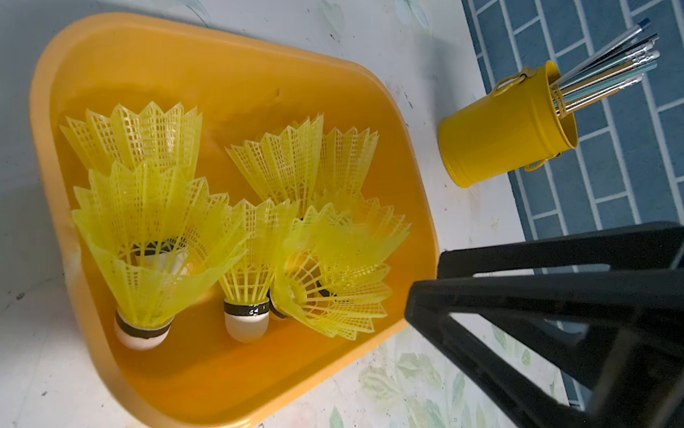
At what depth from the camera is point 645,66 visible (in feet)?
1.49

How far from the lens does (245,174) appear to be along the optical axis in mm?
225

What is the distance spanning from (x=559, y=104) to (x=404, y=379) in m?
0.34

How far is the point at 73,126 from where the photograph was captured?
0.421 feet

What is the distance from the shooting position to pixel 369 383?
0.29 m

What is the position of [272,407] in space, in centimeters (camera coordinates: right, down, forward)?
(-3.0, 7.8, 14.0)

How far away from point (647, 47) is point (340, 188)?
14.73 inches

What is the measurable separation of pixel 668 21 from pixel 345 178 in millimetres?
563

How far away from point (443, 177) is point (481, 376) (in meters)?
0.37

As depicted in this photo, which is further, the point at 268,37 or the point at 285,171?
the point at 268,37

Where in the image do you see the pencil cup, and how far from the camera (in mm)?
(500, 142), 462 mm

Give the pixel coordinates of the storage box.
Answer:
(213,406)

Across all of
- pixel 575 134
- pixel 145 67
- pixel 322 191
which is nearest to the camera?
pixel 145 67

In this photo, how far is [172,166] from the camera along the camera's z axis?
0.15m

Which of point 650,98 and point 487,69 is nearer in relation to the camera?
point 650,98

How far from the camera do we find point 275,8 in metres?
0.32

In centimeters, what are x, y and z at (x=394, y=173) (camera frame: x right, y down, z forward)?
(3.5, -2.6, 28.0)

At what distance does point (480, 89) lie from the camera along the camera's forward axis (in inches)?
26.35

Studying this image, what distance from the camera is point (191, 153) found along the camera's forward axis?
0.537 ft
